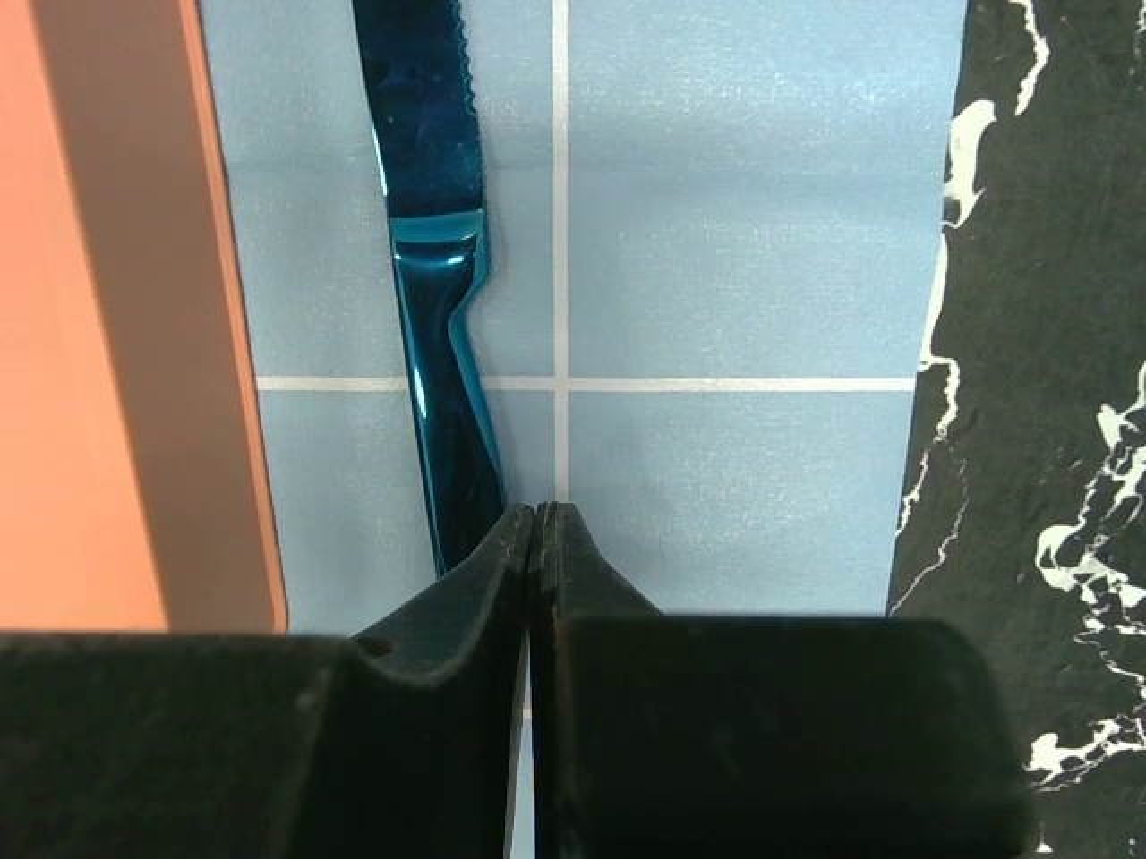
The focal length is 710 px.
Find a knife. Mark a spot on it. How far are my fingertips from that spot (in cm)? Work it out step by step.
Where the fingertips would meet: at (535, 515), depth ≈ 14.9 cm
Knife: at (412, 40), depth ≈ 12.8 cm
Ahead = object depth - fingertip depth = 12.8 - 14.9 = -2.1 cm
Right of the fingertips ≈ -2.2 cm
Down from the fingertips ≈ -9.0 cm
Total distance = sqrt(ahead^2 + right^2 + down^2) = sqrt((-2.1)^2 + (-2.2)^2 + (-9.0)^2) = 9.5 cm
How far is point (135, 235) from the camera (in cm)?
11.6
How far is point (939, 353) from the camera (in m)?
0.146
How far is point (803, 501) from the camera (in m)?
0.156
